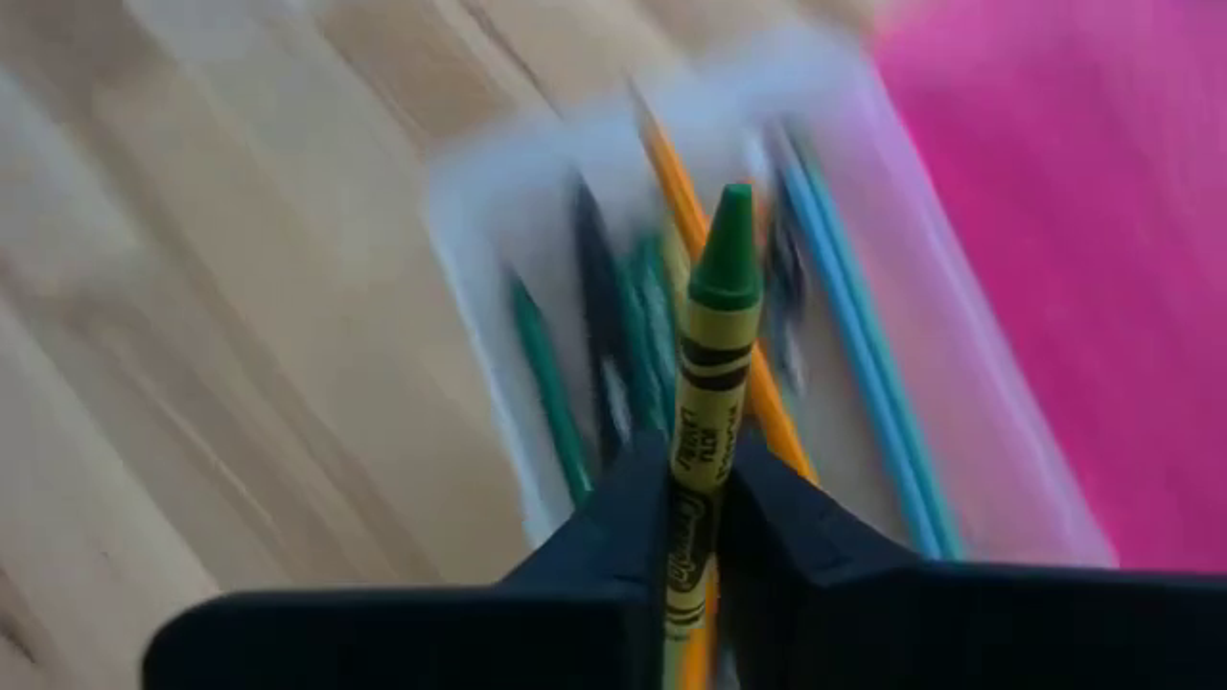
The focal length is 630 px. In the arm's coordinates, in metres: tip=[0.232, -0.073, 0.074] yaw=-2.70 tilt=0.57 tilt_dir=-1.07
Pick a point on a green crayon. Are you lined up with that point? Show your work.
Green crayon: at (710, 384)
Spot straight below the gripper: (686, 455)
Gap right in the picture ≈ 0.001 m
Gap up in the picture ≈ 0.007 m
Picture right, in the arm's axes = (cos(yaw), sin(yaw)) = (cos(-2.70), sin(-2.70)) = (-0.904, -0.427)
Picture up, in the arm's axes = (-sin(yaw), cos(yaw)) = (0.427, -0.904)
Move = gap right × picture right + gap up × picture up = 0.001 × (-0.904, -0.427) + 0.007 × (0.427, -0.904) = (0.002, -0.007) m
Goal = tip + move = (0.232, -0.073) + (0.002, -0.007) = (0.234, -0.080) m
Length of the move = √(0.002² + (-0.007)²) = 0.007 m
Lined up (within 0.02 m)? 0.007 < 0.02, so yes
